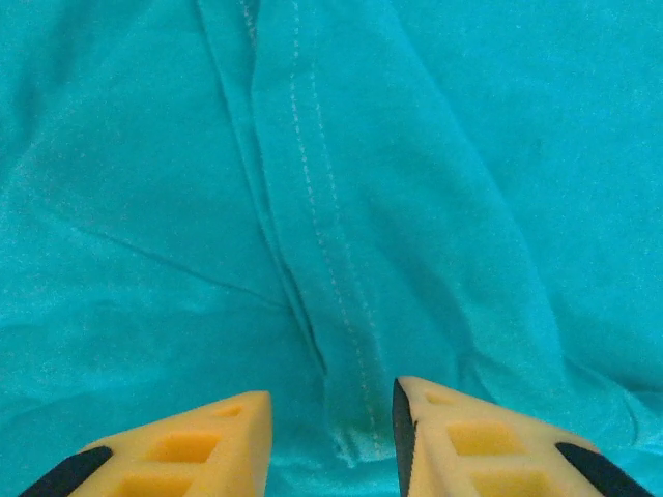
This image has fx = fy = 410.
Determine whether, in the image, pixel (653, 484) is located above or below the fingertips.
Below.
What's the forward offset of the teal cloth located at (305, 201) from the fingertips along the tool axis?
1.4 inches.
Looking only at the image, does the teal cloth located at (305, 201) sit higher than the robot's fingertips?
Yes.
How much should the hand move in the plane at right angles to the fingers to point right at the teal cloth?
Left 0.3 inches / up 1.4 inches.
